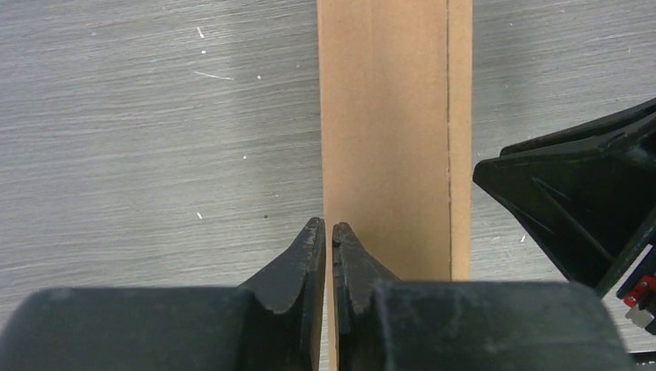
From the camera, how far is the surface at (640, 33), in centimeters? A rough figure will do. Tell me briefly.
The distance between the lens and the surface at (640, 33) is 32 cm.
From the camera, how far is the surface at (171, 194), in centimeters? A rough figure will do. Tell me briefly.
The distance between the lens and the surface at (171, 194) is 36 cm.
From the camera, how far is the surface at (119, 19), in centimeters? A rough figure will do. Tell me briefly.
The distance between the lens and the surface at (119, 19) is 35 cm.
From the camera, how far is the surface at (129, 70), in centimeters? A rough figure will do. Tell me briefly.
The distance between the lens and the surface at (129, 70) is 35 cm.
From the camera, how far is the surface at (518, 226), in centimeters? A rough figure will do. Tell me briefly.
The distance between the lens and the surface at (518, 226) is 34 cm.
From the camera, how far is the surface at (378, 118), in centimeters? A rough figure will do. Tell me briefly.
The distance between the lens and the surface at (378, 118) is 15 cm.
